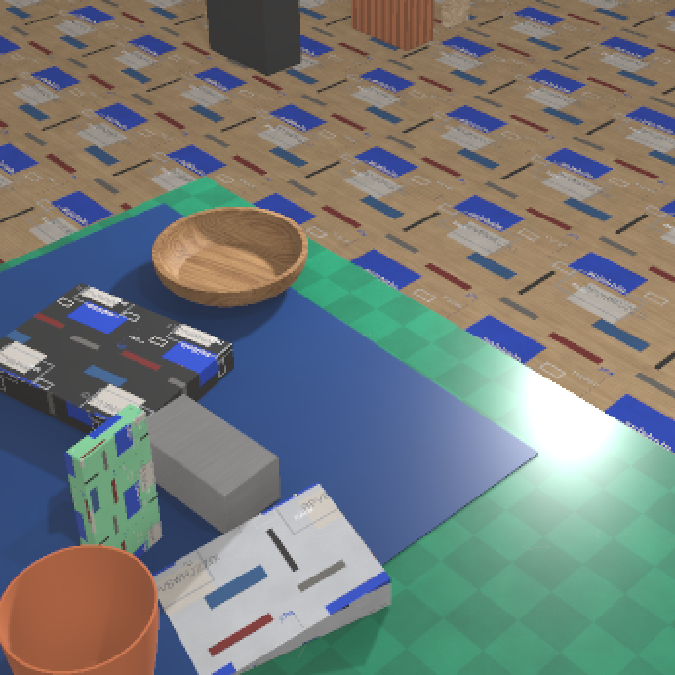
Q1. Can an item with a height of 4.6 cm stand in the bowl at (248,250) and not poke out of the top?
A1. No

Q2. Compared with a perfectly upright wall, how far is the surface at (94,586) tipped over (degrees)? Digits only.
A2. 8

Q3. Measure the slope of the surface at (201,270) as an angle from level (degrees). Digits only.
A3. 0

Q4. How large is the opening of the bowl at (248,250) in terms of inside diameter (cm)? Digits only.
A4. 12.4

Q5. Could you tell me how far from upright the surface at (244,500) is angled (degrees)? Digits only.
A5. 0

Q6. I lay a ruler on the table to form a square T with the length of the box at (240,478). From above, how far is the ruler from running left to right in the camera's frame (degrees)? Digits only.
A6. 46

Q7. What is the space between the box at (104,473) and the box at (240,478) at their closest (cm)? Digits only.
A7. 2.9

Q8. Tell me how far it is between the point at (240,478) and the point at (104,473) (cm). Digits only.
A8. 10.1

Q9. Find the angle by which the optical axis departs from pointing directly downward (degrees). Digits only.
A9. 52

